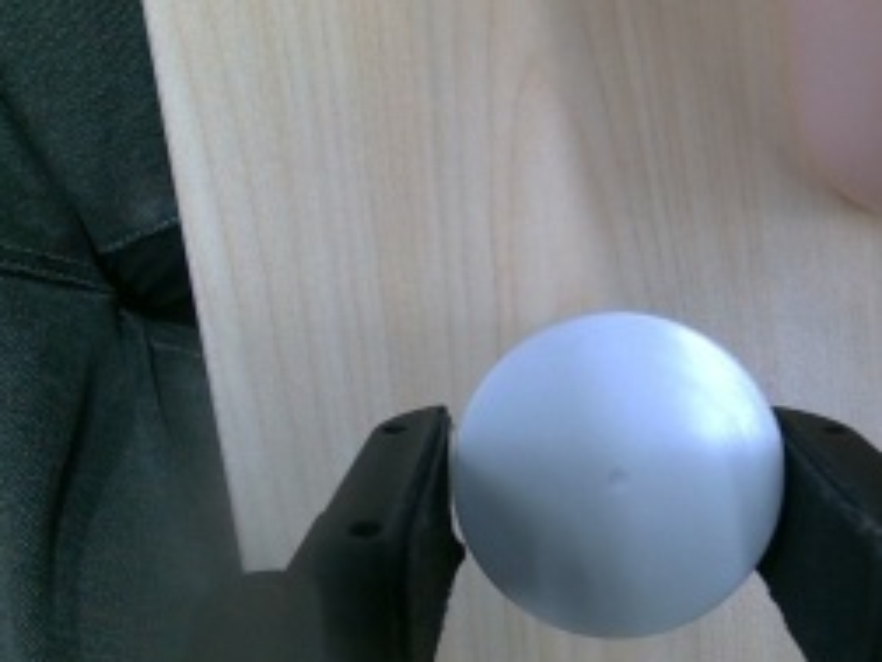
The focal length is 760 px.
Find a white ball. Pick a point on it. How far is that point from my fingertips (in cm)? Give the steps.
Where the fingertips would meet: pixel (598, 464), depth ≈ 11.2 cm
White ball: pixel (617, 464), depth ≈ 8.8 cm
Ahead = object depth - fingertip depth = 8.8 - 11.2 = -2.4 cm
Right of the fingertips ≈ 0.0 cm
Down from the fingertips ≈ -0.1 cm
Distance = √(ahead² + right² + down²) = √((-2.4)² + 0.0² + (-0.1)²) = 2.4 cm
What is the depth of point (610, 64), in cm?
13.9
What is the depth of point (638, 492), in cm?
8.8
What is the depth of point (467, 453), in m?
0.092
